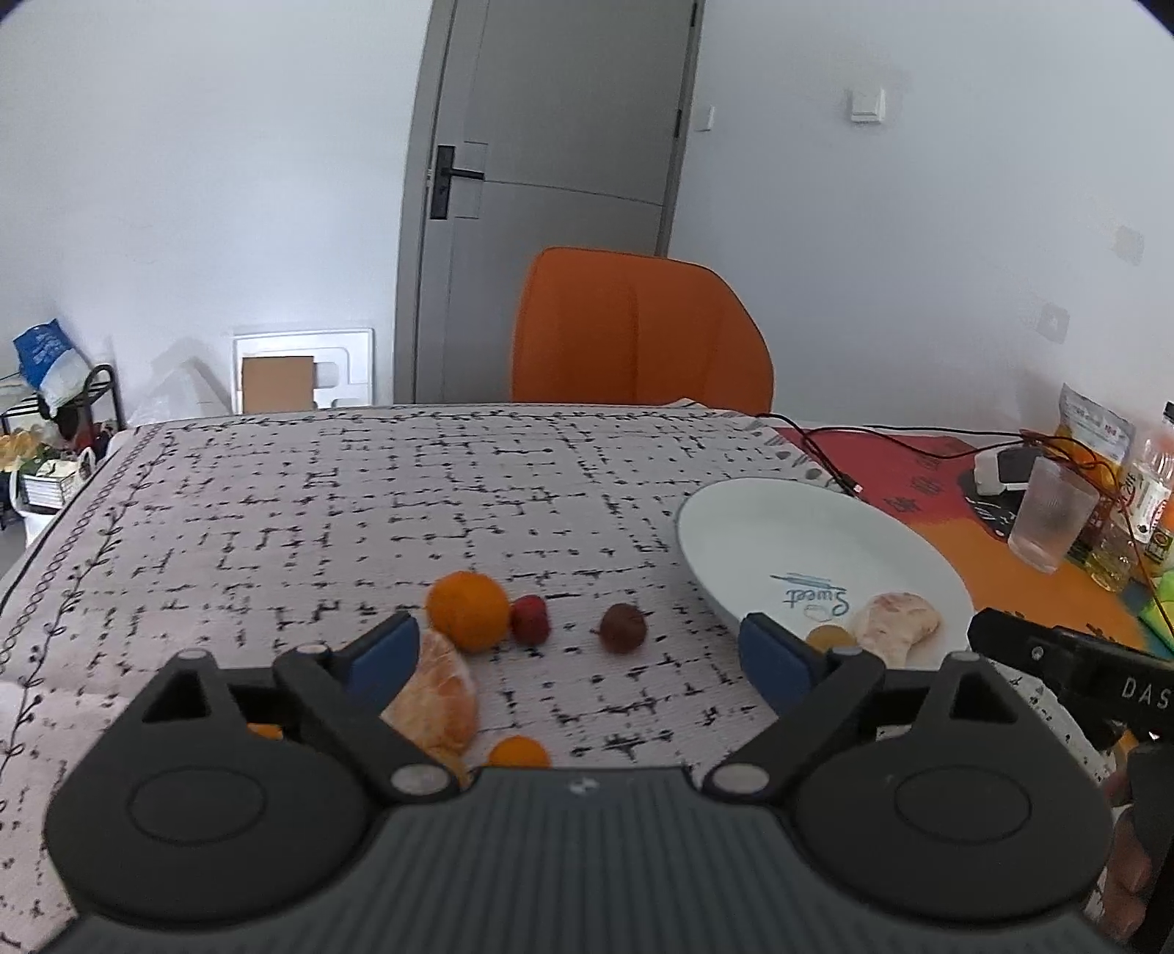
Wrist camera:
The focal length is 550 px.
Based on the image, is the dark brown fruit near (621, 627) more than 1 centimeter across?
yes
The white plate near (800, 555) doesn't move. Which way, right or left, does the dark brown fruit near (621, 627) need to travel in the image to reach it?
right
